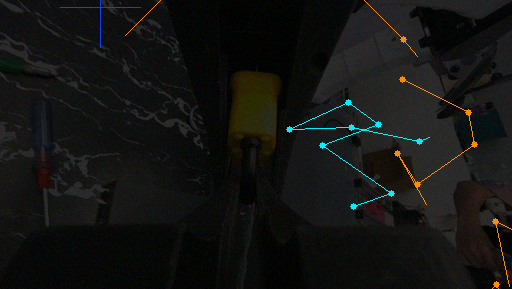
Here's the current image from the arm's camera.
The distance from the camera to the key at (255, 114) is thirteen centimetres.
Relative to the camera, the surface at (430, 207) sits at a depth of two hundred three centimetres.
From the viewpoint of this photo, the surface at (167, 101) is forty-three centimetres away.
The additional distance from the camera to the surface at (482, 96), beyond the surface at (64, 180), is one hundred ninety-eight centimetres.
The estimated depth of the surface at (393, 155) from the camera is two hundred fourteen centimetres.
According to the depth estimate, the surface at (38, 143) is twenty-eight centimetres from the camera.
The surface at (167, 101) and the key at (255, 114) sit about thirty-four centimetres from each other.
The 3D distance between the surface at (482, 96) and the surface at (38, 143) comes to three hundred six centimetres.
